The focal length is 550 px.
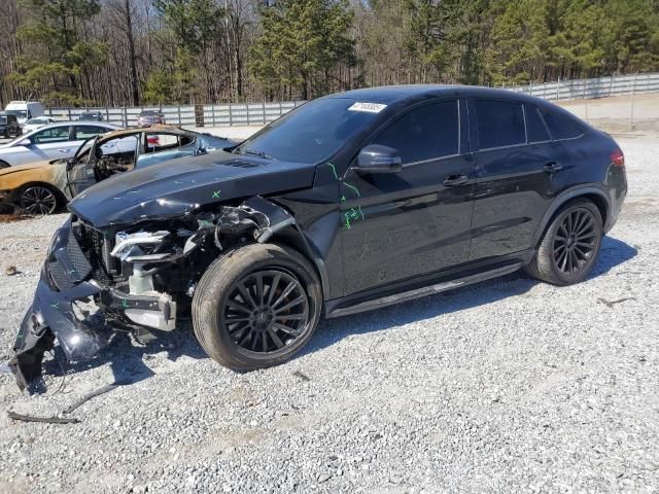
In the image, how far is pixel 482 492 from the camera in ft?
8.39

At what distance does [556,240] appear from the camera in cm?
493

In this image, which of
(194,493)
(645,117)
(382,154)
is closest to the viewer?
(194,493)

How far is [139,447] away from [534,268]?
3645 mm

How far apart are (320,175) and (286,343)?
3.86ft

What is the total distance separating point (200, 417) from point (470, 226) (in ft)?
8.12

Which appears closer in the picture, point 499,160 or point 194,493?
point 194,493

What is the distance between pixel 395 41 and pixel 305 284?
57677mm

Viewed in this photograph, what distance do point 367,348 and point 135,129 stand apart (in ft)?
20.5

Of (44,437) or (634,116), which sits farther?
(634,116)

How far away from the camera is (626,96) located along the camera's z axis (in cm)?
5084

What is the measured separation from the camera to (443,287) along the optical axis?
429 cm

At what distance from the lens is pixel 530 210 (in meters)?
4.64

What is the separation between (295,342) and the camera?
377 centimetres

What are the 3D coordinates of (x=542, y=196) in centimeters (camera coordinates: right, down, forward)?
(182, -44, 467)

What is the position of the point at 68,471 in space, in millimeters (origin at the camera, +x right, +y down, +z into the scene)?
(-1306, 1125, 2730)

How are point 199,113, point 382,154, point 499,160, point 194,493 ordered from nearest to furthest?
point 194,493
point 382,154
point 499,160
point 199,113

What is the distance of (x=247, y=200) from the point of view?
3543 millimetres

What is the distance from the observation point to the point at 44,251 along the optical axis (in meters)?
6.61

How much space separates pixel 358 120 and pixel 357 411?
207 centimetres

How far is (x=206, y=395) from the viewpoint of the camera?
133 inches

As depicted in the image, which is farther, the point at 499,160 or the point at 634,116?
the point at 634,116

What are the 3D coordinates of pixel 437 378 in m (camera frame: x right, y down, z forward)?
(0.70, 0.85, 3.55)
